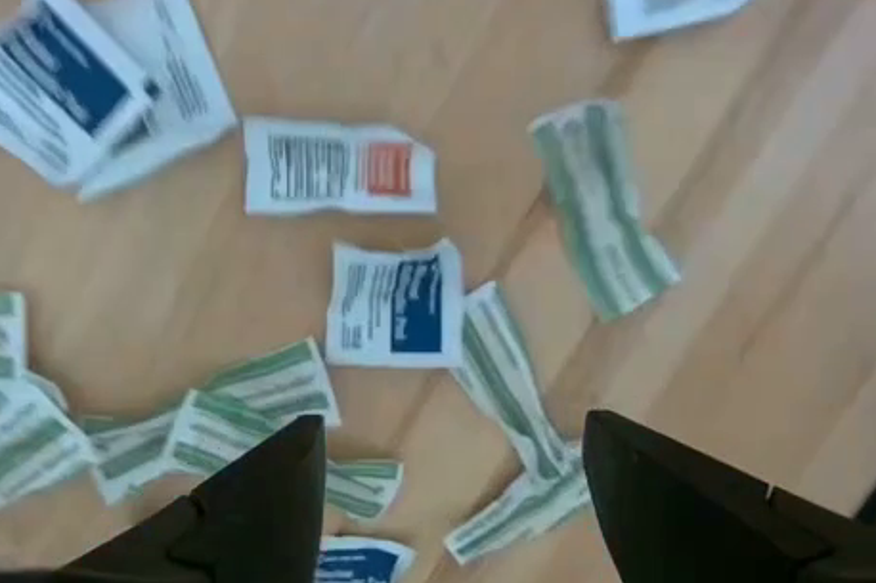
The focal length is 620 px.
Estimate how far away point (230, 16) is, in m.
0.19
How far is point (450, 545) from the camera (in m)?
0.25
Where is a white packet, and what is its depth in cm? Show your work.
Location: (396, 302)
Endpoints: (329, 303), (461, 303)
Size in pixels = 461 - 329 = 132 px
Actual size: about 4.7 cm
Depth = focal length * actual size / size in pixels = 620 * 4.7 / 132 = 22.1 cm
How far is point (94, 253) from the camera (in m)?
0.20
